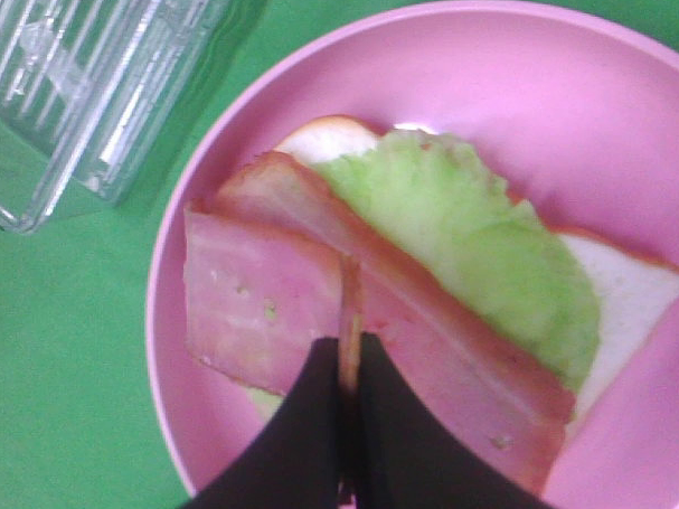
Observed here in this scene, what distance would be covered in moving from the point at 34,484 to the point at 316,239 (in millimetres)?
208

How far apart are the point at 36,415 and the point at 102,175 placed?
12.2cm

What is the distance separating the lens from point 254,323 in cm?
17.1

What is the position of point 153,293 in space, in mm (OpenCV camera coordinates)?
(-67, 14, 202)

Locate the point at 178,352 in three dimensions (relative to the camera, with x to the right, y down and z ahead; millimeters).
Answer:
(-60, 36, 209)

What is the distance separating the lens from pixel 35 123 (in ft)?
0.823

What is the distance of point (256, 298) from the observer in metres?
0.170

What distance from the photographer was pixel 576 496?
0.193 meters

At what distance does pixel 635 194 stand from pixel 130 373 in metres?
0.212

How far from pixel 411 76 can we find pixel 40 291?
0.638 ft

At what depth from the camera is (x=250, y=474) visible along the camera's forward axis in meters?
0.072

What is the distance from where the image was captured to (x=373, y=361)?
104 mm

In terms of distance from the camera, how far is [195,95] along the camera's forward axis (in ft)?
0.739

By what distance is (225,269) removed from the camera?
0.568 feet

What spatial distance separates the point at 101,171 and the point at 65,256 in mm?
44

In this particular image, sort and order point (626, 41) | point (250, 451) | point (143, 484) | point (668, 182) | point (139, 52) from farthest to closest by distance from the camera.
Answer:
point (143, 484)
point (139, 52)
point (668, 182)
point (626, 41)
point (250, 451)

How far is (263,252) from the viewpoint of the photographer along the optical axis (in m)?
0.168

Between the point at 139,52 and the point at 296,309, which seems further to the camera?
the point at 139,52

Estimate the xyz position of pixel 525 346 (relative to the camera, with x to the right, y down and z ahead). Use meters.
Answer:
(0.055, 0.027, 0.167)

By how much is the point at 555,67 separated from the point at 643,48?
0.026 meters

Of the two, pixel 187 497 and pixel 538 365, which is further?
pixel 187 497

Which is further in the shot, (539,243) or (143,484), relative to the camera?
(143,484)

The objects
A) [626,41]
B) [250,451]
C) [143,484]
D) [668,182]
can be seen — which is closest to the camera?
[250,451]
